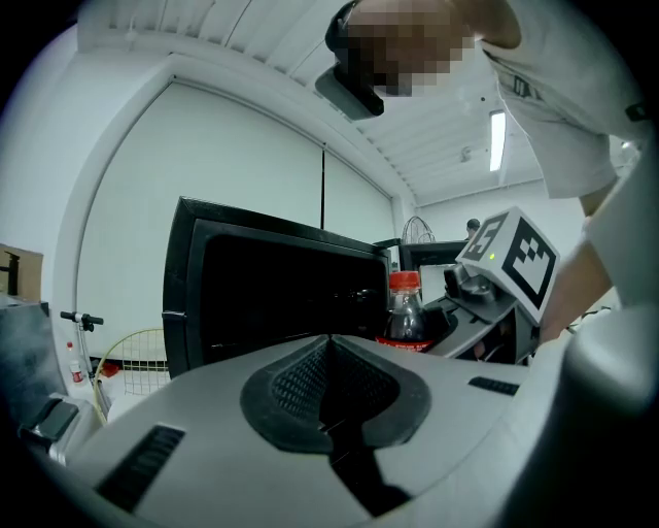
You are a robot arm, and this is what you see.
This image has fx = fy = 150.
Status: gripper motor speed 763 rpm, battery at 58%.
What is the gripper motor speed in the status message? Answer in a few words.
763 rpm
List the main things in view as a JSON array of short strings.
["black gripper fingers", "bottle of dark drink", "black open container", "cube with black and white markers", "person", "ceiling light", "cardboard box", "wire basket"]
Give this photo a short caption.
Gripper camera view in a white room
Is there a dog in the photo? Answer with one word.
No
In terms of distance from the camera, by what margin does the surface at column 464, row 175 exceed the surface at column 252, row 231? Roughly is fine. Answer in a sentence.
The surface at column 464, row 175 is 1.9 m farther back.
